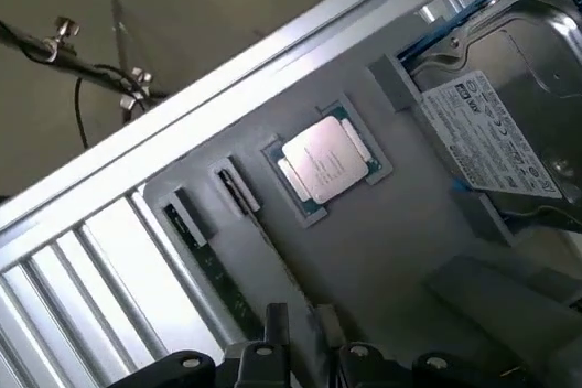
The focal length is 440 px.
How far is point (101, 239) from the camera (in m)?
0.275
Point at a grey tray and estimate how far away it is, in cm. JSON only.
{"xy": [401, 248], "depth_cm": 26.8}
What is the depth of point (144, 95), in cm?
75.4
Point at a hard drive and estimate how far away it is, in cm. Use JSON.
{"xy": [516, 122], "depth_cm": 17.1}
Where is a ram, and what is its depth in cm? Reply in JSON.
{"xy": [217, 280], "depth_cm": 24.8}
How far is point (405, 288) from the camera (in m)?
0.268
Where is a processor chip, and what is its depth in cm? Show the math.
Position in the image: (330, 161)
Opposite edges: (290, 183), (352, 142)
Size in the image = √((352 - 290)² + (183 - 142)²) = 74 px
Real size ≈ 4.4 cm
Depth = focal length · real size / size in the image = 440 · 4.4 / 74 = 26.2 cm
